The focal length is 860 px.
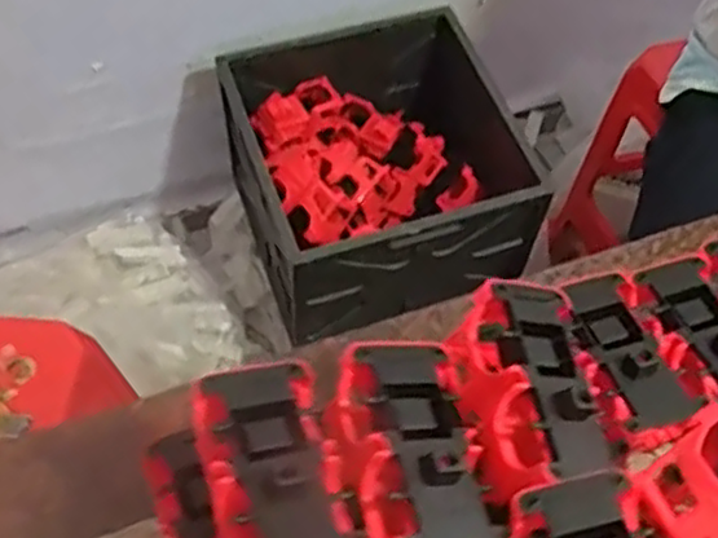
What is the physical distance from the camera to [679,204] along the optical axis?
3.867ft

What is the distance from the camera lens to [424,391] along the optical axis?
0.584 meters

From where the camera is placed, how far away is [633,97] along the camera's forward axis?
145.7cm

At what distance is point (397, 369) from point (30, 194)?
1.217 metres

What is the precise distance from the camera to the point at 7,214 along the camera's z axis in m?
1.622

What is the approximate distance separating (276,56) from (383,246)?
47.7cm

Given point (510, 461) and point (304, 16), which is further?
point (304, 16)

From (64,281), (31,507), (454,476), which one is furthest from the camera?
(64,281)

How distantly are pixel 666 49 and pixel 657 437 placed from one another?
36.80 inches

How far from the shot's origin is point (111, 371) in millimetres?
1075

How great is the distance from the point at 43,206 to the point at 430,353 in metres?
1.228

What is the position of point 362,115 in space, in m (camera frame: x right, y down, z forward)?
(0.007, -0.288, 1.606)

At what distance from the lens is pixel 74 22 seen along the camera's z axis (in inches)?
50.83

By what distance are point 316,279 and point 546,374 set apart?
0.760m

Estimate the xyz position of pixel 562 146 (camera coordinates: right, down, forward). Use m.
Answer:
(0.468, -0.281, 1.957)

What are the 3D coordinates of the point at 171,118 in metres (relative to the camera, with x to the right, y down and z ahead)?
(-0.342, -0.275, 1.577)

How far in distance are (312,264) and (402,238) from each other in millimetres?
142

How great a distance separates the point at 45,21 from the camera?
1.256 metres

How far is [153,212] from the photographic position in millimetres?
1732

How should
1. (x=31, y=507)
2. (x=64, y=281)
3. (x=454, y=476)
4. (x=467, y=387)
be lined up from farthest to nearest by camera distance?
(x=64, y=281)
(x=31, y=507)
(x=467, y=387)
(x=454, y=476)

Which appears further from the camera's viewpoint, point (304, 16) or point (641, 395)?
point (304, 16)

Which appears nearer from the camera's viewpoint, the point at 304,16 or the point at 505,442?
the point at 505,442

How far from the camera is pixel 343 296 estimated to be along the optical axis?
1384 mm
